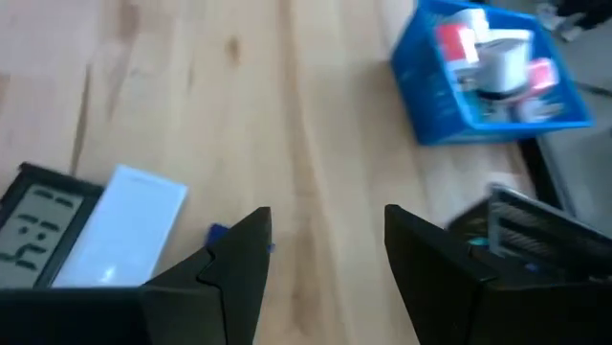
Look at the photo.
**If the gripper visits the pale white rectangle near [126, 227] and then comes home, is the outward part of the trip rightward as seen from the wrist camera?**
no

**From the wrist camera's view, on which side of the gripper, right or left, could another object sit without sharing the grey display near [35, 236]'s side?**
right

**If a right-to-left scan line sweeps across the photo, does it pass the gripper after or before the pale white rectangle near [126, 227]?**
before

